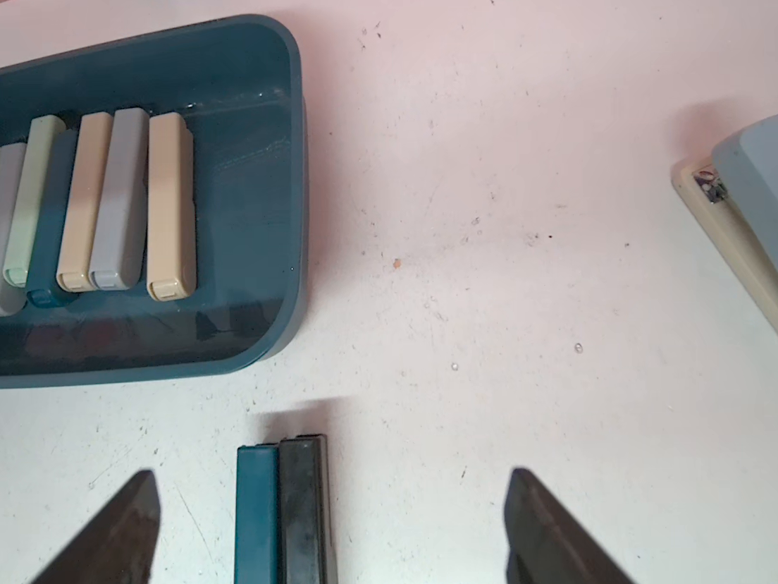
For a straight-on approach to the dark teal storage box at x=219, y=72, what lateral and vertical repositioning does the gripper need first in mm?

106 left, 16 up

How far forward, along the gripper's axis, is the dark teal storage box from the tips of the jaws in mm? Just the number.

357

